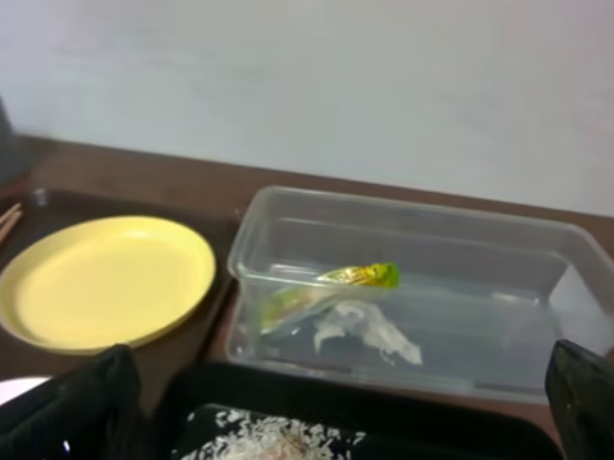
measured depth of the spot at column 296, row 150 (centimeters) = 63
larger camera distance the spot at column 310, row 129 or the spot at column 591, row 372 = spot at column 310, row 129
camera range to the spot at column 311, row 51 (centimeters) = 55
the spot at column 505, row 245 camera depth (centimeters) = 40
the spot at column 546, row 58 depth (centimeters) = 50
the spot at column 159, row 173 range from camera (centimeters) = 61
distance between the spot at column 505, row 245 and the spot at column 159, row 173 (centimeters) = 47
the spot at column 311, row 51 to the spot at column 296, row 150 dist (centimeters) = 14
